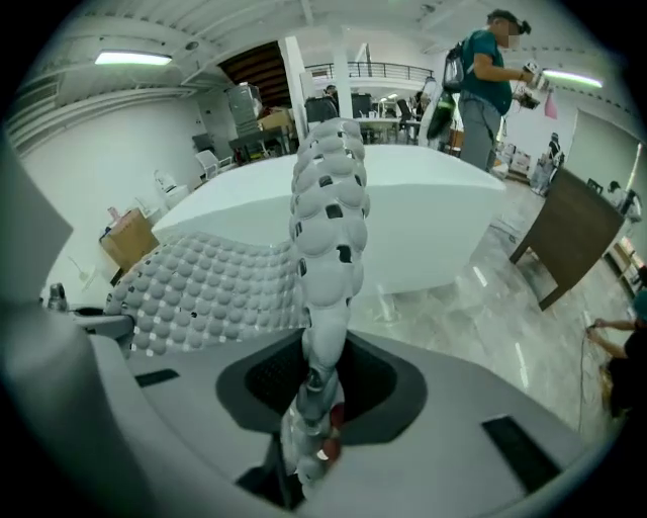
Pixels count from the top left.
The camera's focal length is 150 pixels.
**Out of the spot at 274,121 and the tub wall seen at 436,218, which is closer in?**
The tub wall seen at 436,218

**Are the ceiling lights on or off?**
On

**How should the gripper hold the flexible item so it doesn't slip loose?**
Pinch it firmly and lift slowly

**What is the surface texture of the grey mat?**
Rows of rounded bumps

